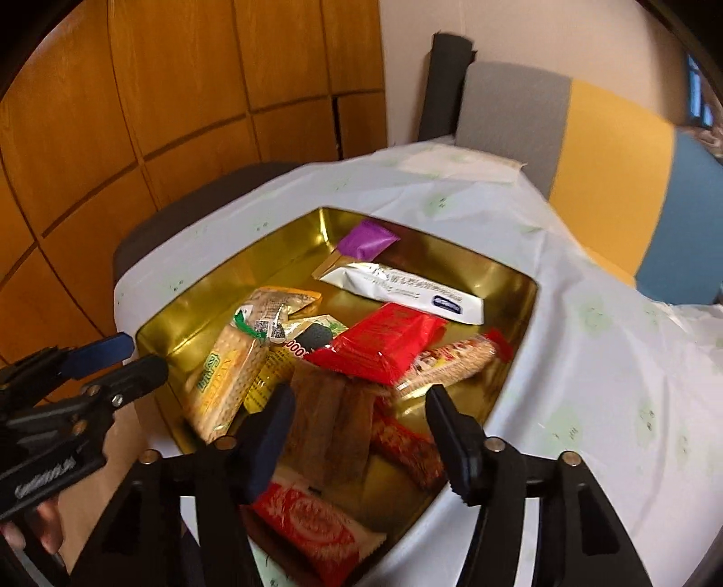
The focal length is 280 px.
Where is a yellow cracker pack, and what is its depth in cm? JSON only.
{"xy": [226, 384], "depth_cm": 17.7}
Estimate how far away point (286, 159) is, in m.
0.922
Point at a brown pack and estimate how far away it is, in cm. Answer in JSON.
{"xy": [332, 419], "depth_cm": 16.4}
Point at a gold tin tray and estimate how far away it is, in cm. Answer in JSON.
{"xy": [190, 297], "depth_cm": 25.1}
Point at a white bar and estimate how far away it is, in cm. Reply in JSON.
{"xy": [406, 289], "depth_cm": 26.4}
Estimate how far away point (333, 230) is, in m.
0.358
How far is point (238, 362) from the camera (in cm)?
18.1
